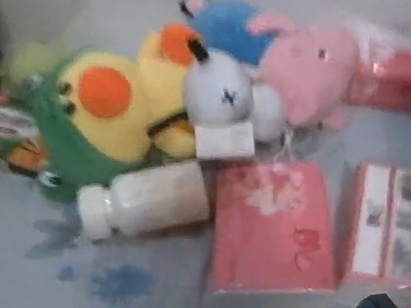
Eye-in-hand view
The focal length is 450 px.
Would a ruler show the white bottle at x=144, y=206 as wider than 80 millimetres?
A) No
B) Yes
A
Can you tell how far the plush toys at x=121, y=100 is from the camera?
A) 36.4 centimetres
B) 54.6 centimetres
A
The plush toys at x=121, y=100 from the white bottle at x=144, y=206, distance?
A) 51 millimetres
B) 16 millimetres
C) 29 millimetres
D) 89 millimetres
D
